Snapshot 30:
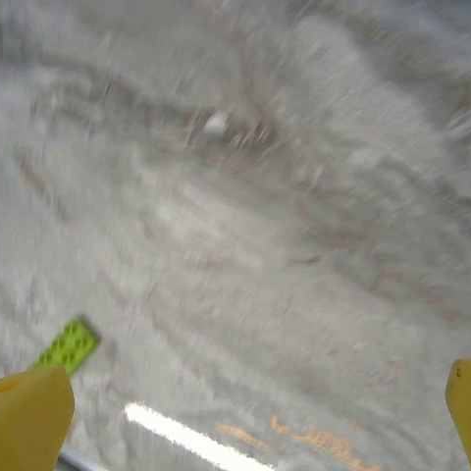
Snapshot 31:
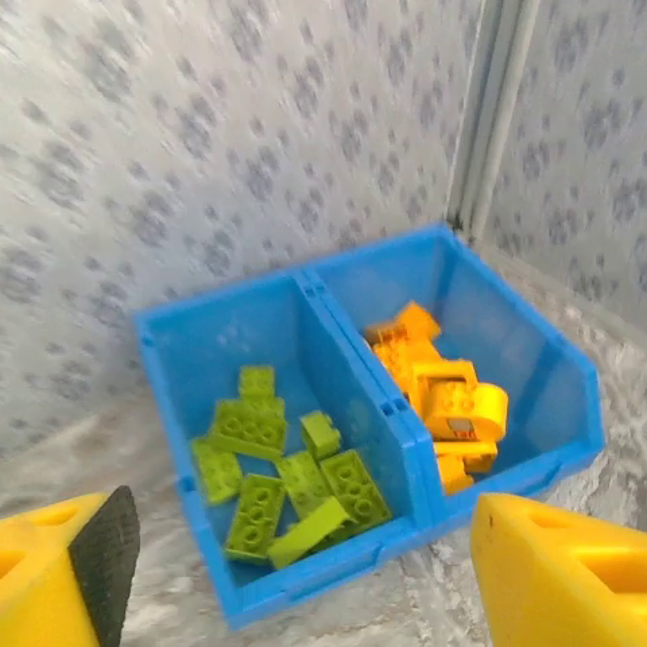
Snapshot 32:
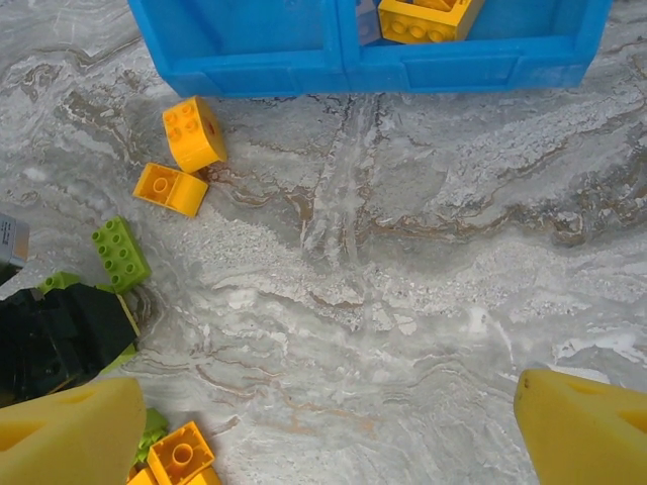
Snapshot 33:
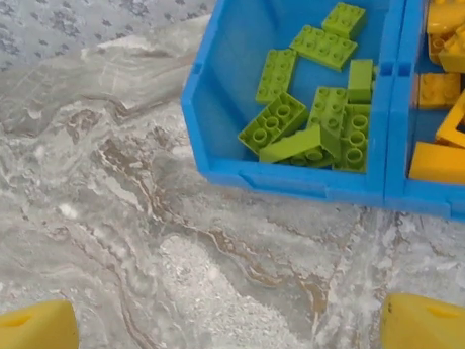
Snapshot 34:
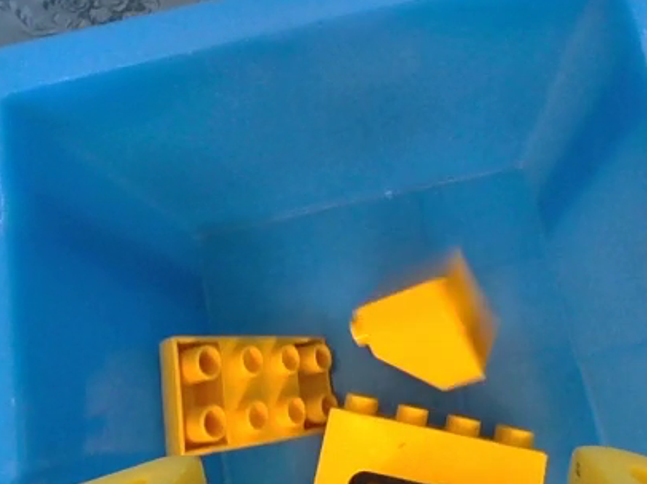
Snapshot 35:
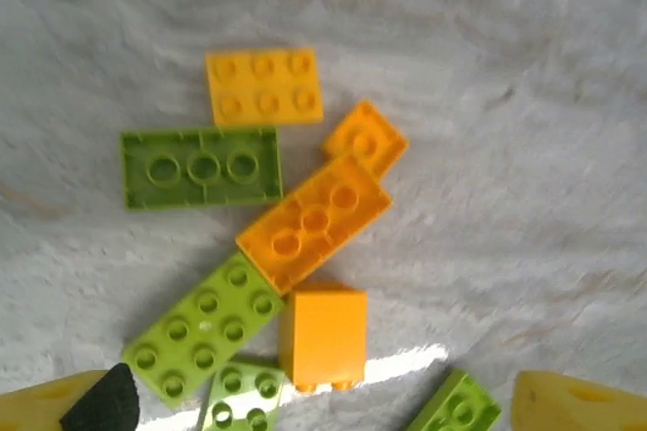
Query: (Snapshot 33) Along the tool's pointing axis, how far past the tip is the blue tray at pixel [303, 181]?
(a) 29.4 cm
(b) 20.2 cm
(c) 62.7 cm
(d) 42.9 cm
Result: (b) 20.2 cm
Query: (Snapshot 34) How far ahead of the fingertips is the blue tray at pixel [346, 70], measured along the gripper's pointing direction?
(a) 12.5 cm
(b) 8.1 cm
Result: (b) 8.1 cm
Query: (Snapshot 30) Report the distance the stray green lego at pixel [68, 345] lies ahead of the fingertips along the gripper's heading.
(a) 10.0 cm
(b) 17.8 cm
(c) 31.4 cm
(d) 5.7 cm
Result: (b) 17.8 cm
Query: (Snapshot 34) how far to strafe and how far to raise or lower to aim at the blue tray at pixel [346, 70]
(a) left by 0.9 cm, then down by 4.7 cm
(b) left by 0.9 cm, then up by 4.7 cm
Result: (b) left by 0.9 cm, then up by 4.7 cm
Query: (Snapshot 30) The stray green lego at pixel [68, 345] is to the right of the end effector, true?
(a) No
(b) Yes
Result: (a) No
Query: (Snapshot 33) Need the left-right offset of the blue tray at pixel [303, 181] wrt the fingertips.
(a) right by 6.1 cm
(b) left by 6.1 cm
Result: (a) right by 6.1 cm
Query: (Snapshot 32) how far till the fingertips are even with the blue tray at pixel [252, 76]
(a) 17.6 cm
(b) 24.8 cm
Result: (b) 24.8 cm
